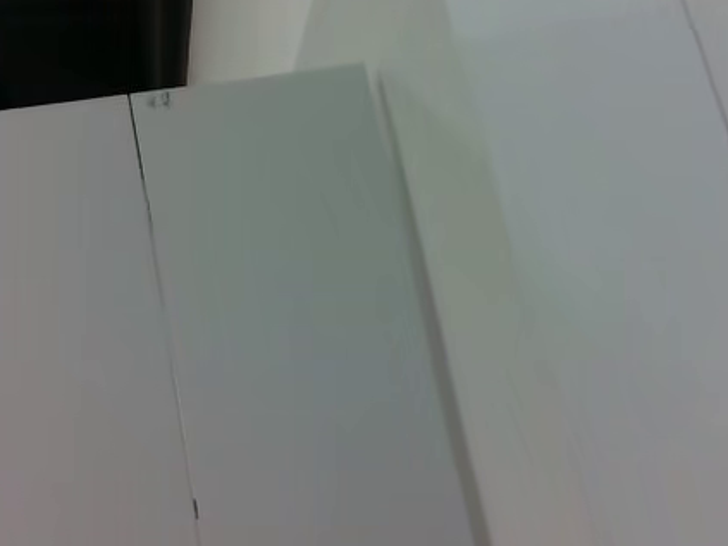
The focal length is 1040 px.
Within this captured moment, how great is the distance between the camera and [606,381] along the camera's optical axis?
90.9 cm

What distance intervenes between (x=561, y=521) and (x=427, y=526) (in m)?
0.356

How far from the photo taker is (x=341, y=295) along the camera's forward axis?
1.443m

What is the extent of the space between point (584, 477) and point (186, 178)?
0.731m

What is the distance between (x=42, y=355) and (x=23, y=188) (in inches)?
9.05

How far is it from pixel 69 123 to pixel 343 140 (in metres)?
0.379

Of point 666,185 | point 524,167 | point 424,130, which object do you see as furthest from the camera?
point 424,130

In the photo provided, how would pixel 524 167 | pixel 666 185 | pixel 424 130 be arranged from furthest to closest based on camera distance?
1. pixel 424 130
2. pixel 524 167
3. pixel 666 185

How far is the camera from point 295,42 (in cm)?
183.6

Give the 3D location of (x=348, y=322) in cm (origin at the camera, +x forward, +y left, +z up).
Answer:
(143.6, 2.1, -6.9)

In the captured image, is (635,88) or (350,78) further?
(350,78)

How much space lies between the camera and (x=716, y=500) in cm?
77.7

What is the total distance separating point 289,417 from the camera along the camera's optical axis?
1404 mm

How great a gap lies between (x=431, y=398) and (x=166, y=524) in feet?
1.244

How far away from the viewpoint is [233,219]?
1.453 m

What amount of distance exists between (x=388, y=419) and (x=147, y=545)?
1.130ft

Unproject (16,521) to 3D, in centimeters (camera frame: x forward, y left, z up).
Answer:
(134.0, 43.2, -30.8)

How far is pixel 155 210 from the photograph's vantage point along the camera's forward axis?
144.3 centimetres

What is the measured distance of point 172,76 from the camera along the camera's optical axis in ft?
11.941

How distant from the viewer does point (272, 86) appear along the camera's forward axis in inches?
59.07

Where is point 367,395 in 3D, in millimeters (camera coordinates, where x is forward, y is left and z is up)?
(1419, -5, -165)

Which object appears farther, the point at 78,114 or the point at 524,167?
the point at 78,114
